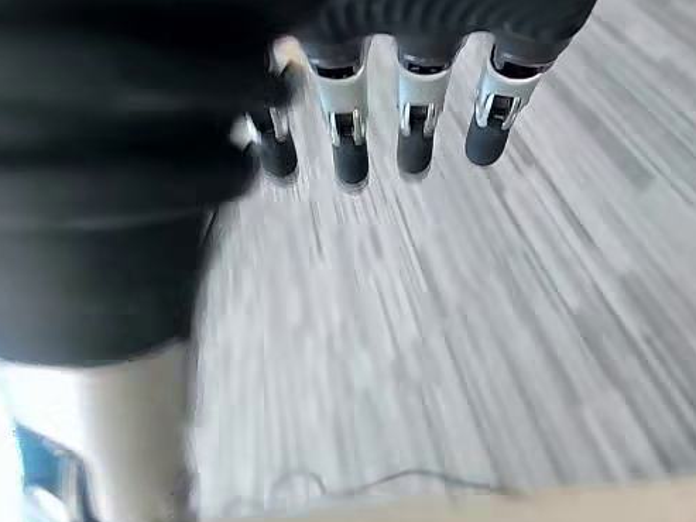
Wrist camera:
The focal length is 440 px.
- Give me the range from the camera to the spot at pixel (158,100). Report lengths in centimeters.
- 4.7 cm, roughly.
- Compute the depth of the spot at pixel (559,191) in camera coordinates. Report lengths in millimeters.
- Looks like 841 mm.
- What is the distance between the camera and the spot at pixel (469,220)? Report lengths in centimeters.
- 99.5 cm from the camera.
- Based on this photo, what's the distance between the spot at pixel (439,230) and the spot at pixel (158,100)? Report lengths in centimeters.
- It comes to 104.1 cm.
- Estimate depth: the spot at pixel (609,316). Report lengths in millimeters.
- Somewhere near 723 mm.
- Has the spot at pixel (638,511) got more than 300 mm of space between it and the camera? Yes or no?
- no
